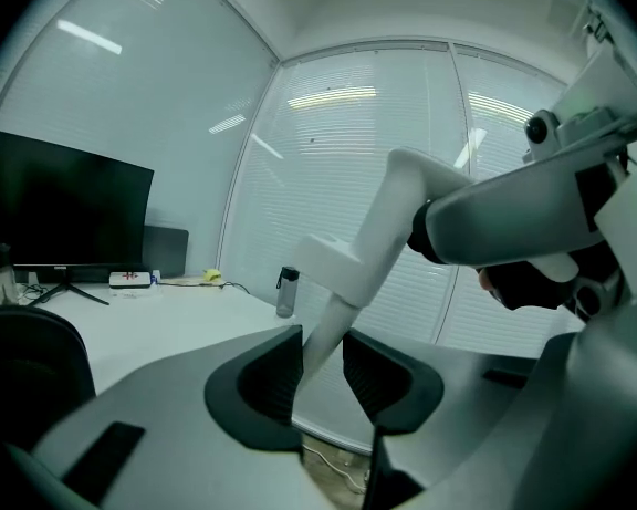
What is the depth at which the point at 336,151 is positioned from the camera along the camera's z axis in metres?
0.656

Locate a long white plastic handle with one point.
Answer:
[356, 251]

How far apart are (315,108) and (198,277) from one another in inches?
43.22

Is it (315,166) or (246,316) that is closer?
(246,316)

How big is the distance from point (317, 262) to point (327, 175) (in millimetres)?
688

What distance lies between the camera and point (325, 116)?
2.203 feet

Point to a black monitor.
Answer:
[70,210]

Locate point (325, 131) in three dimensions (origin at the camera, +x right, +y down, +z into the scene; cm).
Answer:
(3.0, -58.8, 67.4)

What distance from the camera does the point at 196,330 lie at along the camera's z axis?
0.441m

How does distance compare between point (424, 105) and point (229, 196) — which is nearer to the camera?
point (424, 105)

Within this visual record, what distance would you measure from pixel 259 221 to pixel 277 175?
10.14 inches

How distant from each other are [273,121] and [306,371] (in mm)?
1148

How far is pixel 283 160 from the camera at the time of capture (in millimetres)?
773

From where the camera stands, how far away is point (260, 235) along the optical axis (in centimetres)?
83.8

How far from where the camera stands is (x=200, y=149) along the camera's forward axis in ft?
2.167

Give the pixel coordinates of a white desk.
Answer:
(175, 315)

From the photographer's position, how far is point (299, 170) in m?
0.735

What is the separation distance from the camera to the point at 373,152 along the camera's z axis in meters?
0.593

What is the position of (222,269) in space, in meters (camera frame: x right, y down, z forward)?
(-0.593, 0.094, 0.966)

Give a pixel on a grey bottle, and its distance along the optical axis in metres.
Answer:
(288, 292), 0.654 metres

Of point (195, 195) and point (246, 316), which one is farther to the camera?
point (195, 195)
